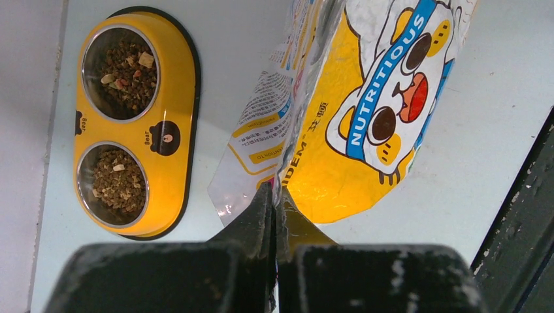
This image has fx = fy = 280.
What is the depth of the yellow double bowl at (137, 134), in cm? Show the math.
Actual size ~ 18.6 cm
Edge pixels: (76, 118), (193, 131)
Size in the image = sqrt((193 - 76)**2 + (131 - 118)**2) = 118 px
Depth = focal length * actual size / size in the image = 280 * 18.6 / 118 = 44.1 cm
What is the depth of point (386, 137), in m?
0.187
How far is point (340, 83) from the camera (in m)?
0.140
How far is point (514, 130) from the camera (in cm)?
32.5
